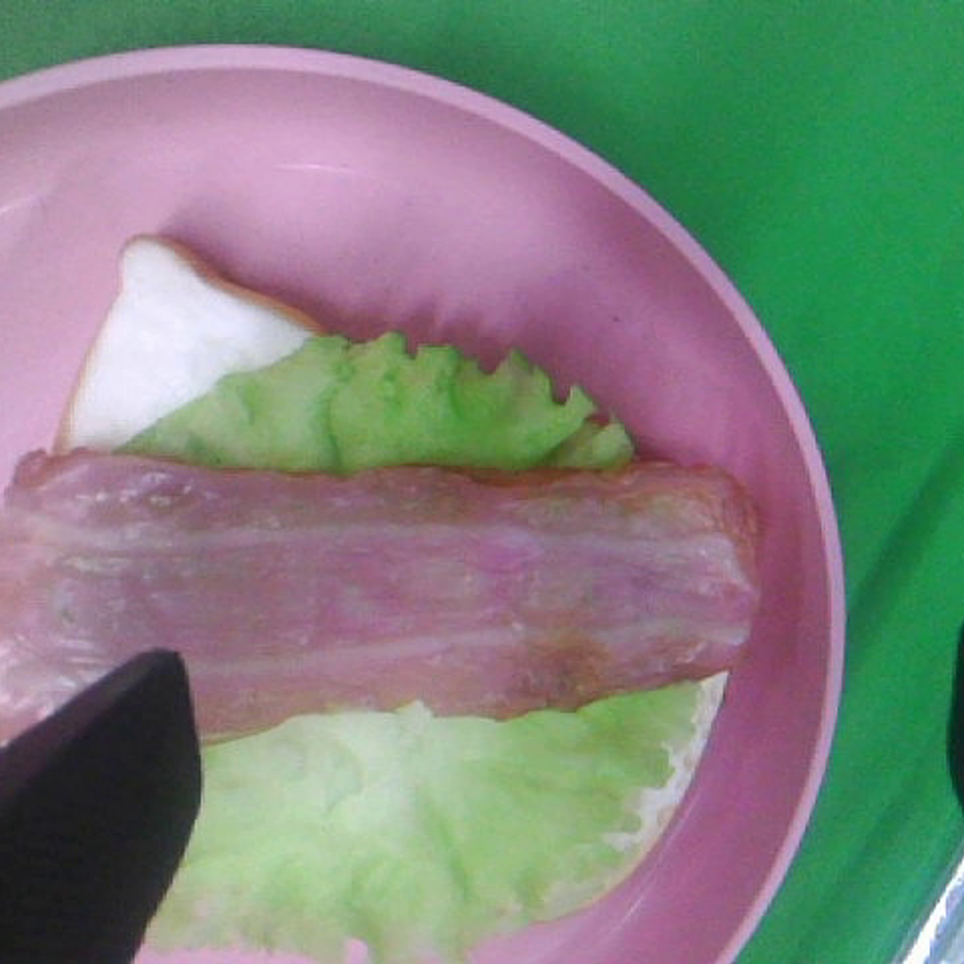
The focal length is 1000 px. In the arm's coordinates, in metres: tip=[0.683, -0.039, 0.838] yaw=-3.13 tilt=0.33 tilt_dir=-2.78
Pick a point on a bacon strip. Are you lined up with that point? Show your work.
Bacon strip: at (483, 593)
Going straight down, the gripper lands at: (458, 555)
Error right in the image ≈ 0.004 m
Error up in the image ≈ -0.007 m
Image right, in the arm's axes = (cos(yaw), sin(yaw)) = (cos(-3.13), sin(-3.13)) = (-1.000, -0.012)
Image up, in the arm's axes = (-sin(yaw), cos(yaw)) = (0.012, -1.000)
Move = error right × image right + error up × image up = 0.004 × (-1.000, -0.012) + (-0.007) × (0.012, -1.000) = (-0.004, 0.007) m
Target = tip + move = (0.683, -0.039) + (-0.004, 0.007) = (0.679, -0.032) m
Distance to move = √((-0.004)² + 0.007²) = 0.008 m
Lined up (within 0.02 m)? 0.008 < 0.02, so yes
